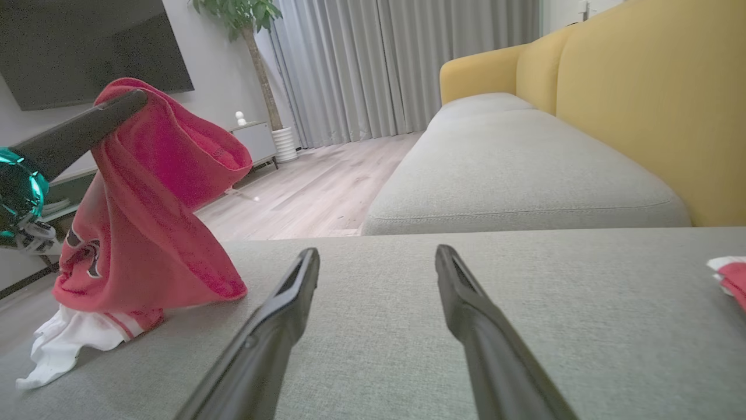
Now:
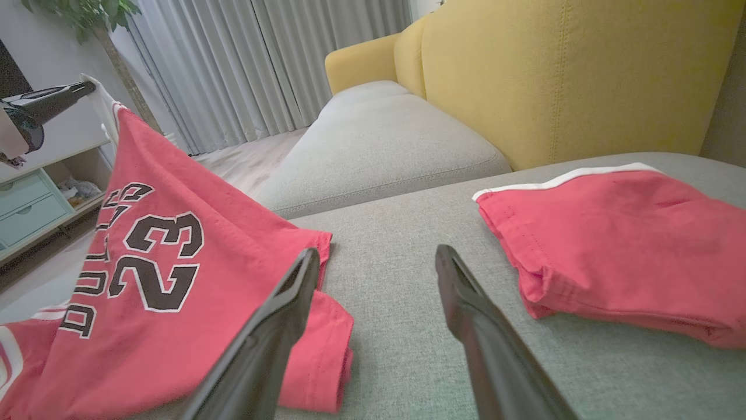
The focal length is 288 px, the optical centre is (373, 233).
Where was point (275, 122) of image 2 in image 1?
[380, 126]
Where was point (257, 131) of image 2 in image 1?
[361, 133]
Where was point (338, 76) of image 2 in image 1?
[452, 85]
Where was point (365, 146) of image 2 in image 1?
[498, 164]
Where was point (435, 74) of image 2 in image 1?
[576, 91]
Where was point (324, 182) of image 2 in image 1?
[450, 197]
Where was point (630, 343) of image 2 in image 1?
out of view
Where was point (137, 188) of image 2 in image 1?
moved
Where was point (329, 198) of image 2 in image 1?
[455, 216]
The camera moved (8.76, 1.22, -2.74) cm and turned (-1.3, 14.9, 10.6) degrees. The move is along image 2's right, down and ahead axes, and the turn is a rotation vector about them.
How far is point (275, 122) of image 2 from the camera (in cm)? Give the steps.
In image 1: (380, 126)
Lens distortion: small
Corrected for the turn = (380, 126) rotated by (1.3, -14.9, -10.6) degrees = (282, 122)
Parallax in x = 282 - 275 = 7 px, too small to triangulate
Depth ~ 348.1 cm
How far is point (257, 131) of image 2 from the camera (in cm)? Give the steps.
In image 1: (361, 133)
Lens distortion: small
Corrected for the turn = (361, 133) rotated by (1.3, -14.9, -10.6) degrees = (263, 131)
Parallax in x = 263 - 257 = 6 px, too small to triangulate
Depth ~ 352.8 cm
